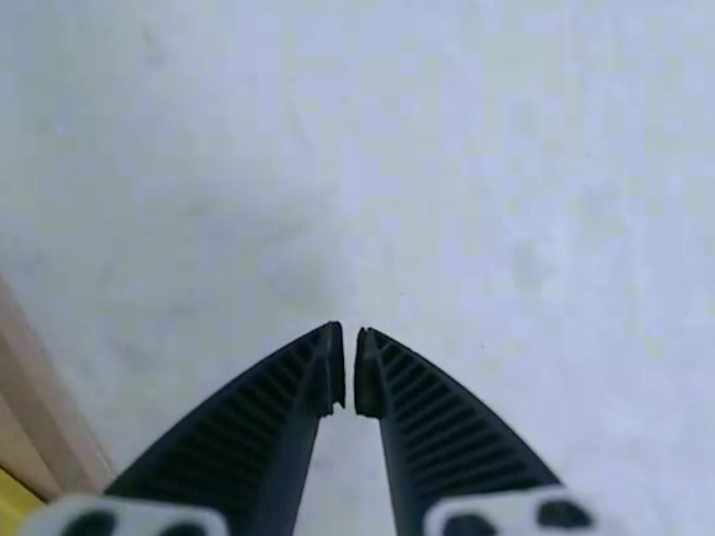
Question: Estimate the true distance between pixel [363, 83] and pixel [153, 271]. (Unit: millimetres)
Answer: Roughly 70 mm

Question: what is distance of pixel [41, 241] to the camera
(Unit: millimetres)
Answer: Roughly 146 mm

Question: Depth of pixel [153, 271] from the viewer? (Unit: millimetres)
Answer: Roughly 146 mm

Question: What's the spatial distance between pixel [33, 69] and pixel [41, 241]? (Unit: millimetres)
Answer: Roughly 41 mm

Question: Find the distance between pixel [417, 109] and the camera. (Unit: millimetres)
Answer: Roughly 128 mm

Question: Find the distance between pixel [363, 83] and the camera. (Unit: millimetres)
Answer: Roughly 128 mm

